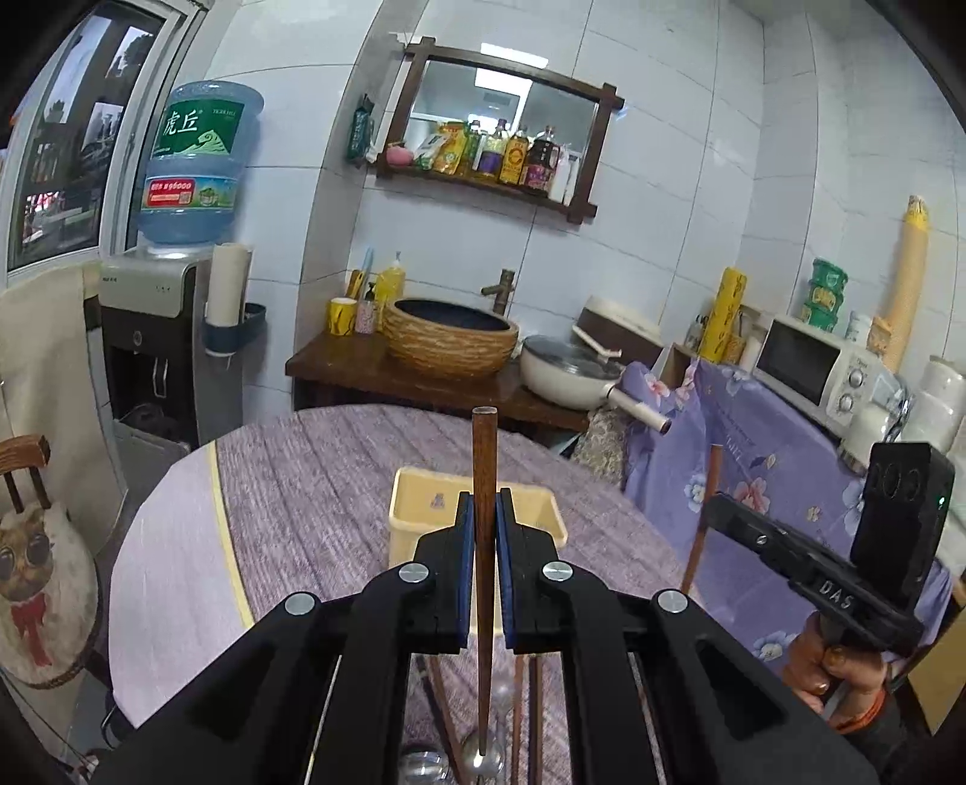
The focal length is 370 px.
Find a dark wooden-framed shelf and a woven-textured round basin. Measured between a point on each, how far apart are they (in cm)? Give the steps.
Dark wooden-framed shelf: pixel (483, 184), depth: about 98.7 cm
Woven-textured round basin: pixel (450, 339), depth: about 85.2 cm
Gap across the image: about 52.4 cm
Depth gap = 98.7 - 85.2 = 13.5 cm
Straight-line distance = sqrt(gap across the image^2 + depth gap^2) = sqrt(52.4^2 + 13.5^2) = 54.1 cm
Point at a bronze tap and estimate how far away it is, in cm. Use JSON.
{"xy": [503, 290], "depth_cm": 113.9}
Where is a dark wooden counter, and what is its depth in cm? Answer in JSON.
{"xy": [363, 369], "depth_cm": 87.4}
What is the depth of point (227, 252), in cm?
54.4
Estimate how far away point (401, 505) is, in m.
0.309
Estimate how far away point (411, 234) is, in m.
1.123
